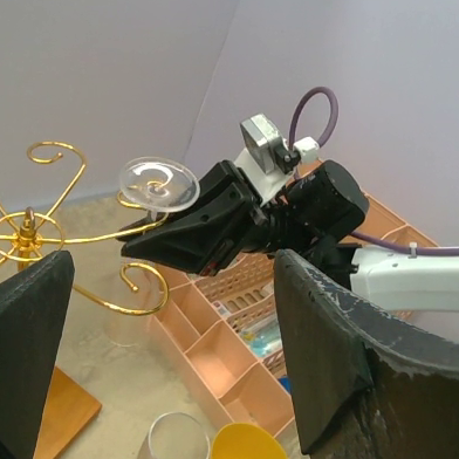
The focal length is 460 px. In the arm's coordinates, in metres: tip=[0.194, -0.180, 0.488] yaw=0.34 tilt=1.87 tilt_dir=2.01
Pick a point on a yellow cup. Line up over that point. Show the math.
Yellow cup: at (240, 442)
Going straight down, the gripper lands: below the picture
Gap right in the picture ≈ 0.157 m
Gap up in the picture ≈ 0.149 m
Picture right, in the arm's axes = (cos(yaw), sin(yaw)) = (cos(0.34), sin(0.34)) = (0.943, 0.333)
Picture up, in the arm's axes = (-sin(yaw), cos(yaw)) = (-0.333, 0.943)
Move = gap right × picture right + gap up × picture up = 0.157 × (0.943, 0.333) + 0.149 × (-0.333, 0.943) = (0.098, 0.193) m
Goal = tip + move = (0.194, -0.180) + (0.098, 0.193) = (0.292, 0.013) m
Length of the move = √(0.098² + 0.193²) = 0.216 m
Already lined up (within 0.02 m)? 0.216 ≥ 0.02, so no
